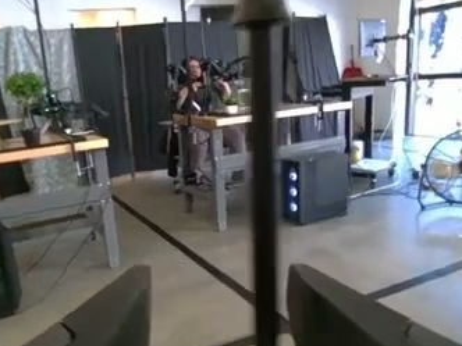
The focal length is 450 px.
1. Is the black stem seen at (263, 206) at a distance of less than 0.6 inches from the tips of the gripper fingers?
No.
